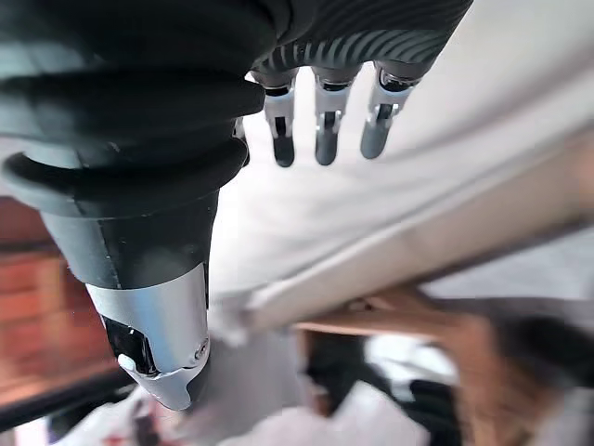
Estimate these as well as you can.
Which sits in front relative to the camera, the point at column 308, row 35 or the point at column 406, row 382?
[1] the point at column 406, row 382 [2] the point at column 308, row 35
[2]
Which sits in front relative to the camera, the point at column 315, row 59 or the point at column 164, row 220?
[1] the point at column 315, row 59 [2] the point at column 164, row 220
[2]
Which sits in front relative to the camera, the point at column 176, row 303 or the point at column 545, row 73?
[1] the point at column 176, row 303 [2] the point at column 545, row 73
[1]
Tell me how far it is between the point at column 164, row 220 and the point at column 176, row 303.
[1] 12.7 cm [2] 6.1 cm [3] 2.9 cm [4] 1.4 cm
[3]
What's the z-distance of the point at column 368, row 52 from the camera?
[1] 6.4 cm [2] 9.3 cm [3] 13.5 cm
[2]
